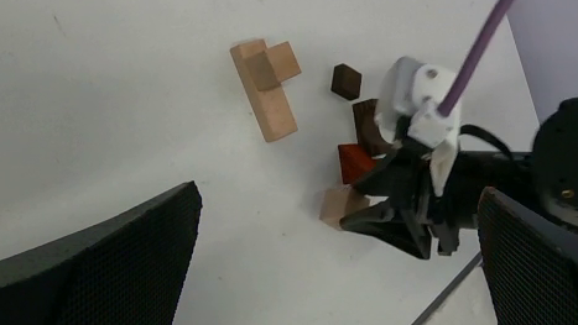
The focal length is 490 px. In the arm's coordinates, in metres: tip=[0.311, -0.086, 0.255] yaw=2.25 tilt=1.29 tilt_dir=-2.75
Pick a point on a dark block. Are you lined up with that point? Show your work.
Dark block: at (347, 82)
Going straight down, the gripper lands at: (83, 235)
Gap right in the picture ≈ 0.225 m
Gap up in the picture ≈ 0.175 m
Picture right, in the arm's axes = (cos(yaw), sin(yaw)) = (cos(2.25), sin(2.25)) = (-0.628, 0.778)
Picture up, in the arm's axes = (-sin(yaw), cos(yaw)) = (-0.778, -0.628)
Move = gap right * picture right + gap up * picture up = 0.225 * (-0.628, 0.778) + 0.175 * (-0.778, -0.628) = (-0.277, 0.065) m
New position = tip + move = (0.311, -0.086) + (-0.277, 0.065) = (0.034, -0.021) m
Length of the move = sqrt((-0.277)^2 + 0.065^2) = 0.285 m
Lined up (within 0.02 m)? 0.285 >= 0.02, so no
